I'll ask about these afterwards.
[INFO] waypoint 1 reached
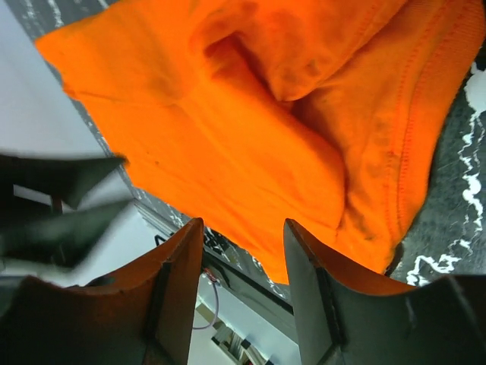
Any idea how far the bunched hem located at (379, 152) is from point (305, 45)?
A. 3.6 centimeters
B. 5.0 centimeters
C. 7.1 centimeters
C. 7.1 centimeters
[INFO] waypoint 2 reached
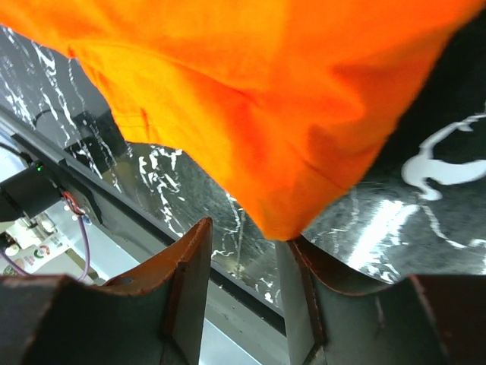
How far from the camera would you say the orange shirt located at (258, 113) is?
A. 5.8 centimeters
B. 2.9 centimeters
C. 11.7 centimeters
C. 11.7 centimeters
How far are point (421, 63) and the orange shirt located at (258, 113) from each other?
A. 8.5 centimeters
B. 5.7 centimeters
B. 5.7 centimeters
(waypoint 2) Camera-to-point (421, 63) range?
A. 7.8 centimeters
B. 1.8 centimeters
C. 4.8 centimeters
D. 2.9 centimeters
A. 7.8 centimeters
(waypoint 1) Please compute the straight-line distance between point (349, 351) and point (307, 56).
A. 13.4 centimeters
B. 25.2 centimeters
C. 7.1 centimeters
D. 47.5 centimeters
A. 13.4 centimeters
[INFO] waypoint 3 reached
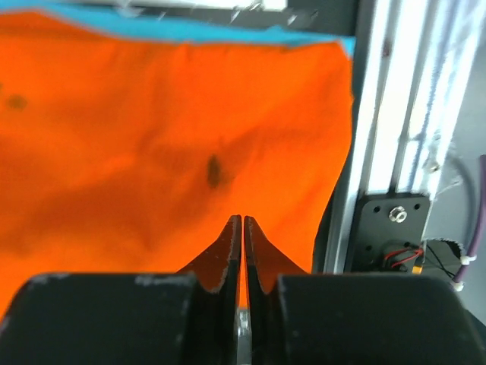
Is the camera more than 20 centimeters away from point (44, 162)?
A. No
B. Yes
A. No
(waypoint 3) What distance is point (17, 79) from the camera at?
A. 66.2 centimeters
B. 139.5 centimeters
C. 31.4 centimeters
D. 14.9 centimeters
D. 14.9 centimeters
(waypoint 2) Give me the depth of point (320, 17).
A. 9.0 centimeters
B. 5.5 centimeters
A. 9.0 centimeters
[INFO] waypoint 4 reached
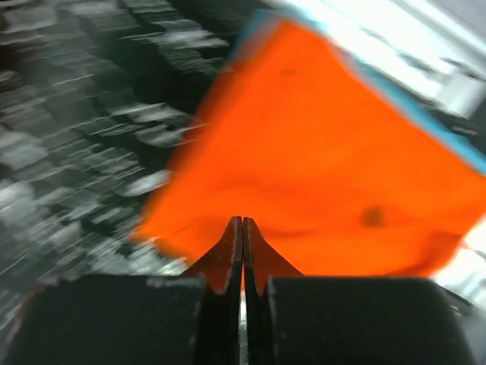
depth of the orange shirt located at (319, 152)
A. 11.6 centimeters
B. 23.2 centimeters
B. 23.2 centimeters
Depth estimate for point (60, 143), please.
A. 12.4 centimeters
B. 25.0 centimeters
B. 25.0 centimeters
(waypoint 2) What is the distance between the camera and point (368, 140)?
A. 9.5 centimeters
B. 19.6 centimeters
A. 9.5 centimeters
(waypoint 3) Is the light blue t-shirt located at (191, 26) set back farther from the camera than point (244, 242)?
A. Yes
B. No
A. Yes
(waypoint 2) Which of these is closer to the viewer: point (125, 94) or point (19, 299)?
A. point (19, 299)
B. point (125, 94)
A. point (19, 299)
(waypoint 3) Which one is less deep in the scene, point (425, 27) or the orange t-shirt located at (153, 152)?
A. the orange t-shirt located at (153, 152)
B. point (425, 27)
A. the orange t-shirt located at (153, 152)
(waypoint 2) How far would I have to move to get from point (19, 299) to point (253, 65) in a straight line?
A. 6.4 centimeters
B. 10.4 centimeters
B. 10.4 centimeters
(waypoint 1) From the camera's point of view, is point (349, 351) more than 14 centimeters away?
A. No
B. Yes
A. No
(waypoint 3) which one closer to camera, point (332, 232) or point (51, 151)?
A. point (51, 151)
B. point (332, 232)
A. point (51, 151)
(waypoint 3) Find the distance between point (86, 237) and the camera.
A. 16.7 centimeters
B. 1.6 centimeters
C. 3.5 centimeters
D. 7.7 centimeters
A. 16.7 centimeters
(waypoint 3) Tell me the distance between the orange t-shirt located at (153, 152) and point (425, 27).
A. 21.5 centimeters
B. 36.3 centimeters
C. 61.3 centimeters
A. 21.5 centimeters
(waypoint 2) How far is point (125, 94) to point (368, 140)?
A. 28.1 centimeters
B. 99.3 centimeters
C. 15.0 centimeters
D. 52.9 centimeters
C. 15.0 centimeters
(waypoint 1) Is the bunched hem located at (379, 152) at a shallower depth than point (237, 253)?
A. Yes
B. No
A. Yes
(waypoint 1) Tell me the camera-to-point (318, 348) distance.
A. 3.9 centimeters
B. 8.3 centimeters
B. 8.3 centimeters
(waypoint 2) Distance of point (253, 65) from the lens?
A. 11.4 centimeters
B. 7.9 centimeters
A. 11.4 centimeters
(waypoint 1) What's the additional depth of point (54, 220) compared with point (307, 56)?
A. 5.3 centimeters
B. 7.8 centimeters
B. 7.8 centimeters
